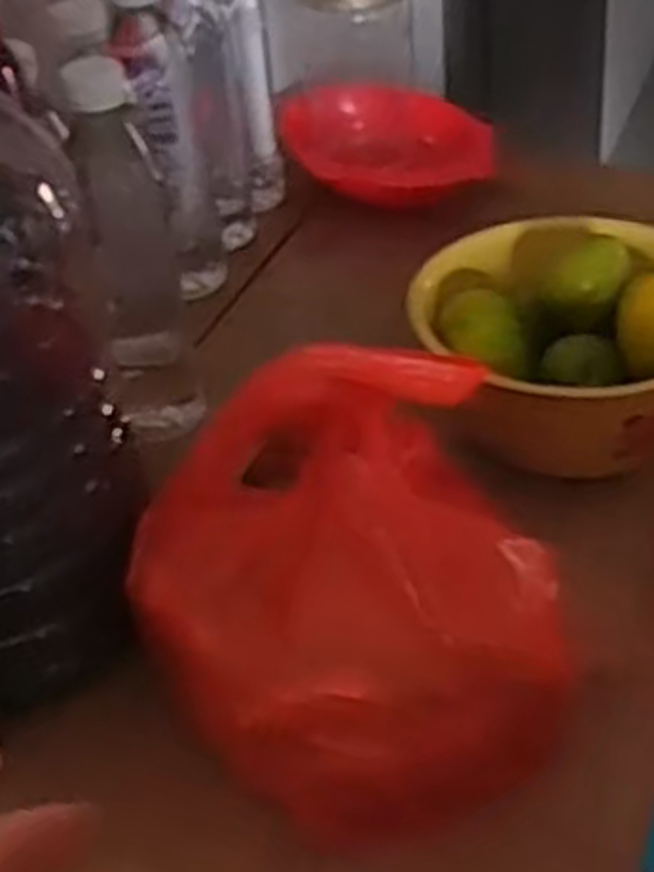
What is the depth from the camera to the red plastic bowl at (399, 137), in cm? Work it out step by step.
Opposite edges: (277, 130), (496, 161)
Physical size parallel to the image plane ≈ 18.2 cm
Apparent size = √((496 - 277)² + (161 - 130)²) = 221 px
Focal length ≈ 1200 px
Depth = focal length · physical size / apparent size = 1200 · 18.2 / 221 = 98.8 cm
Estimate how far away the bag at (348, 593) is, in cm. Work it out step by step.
Opposite edges: (348, 345), (348, 842)
Physical size parallel to the image plane ≈ 22.0 cm
Apparent size = 842 - 345 = 497 px
Depth = focal length · physical size / apparent size = 1200 · 22.0 / 497 = 53.1 cm
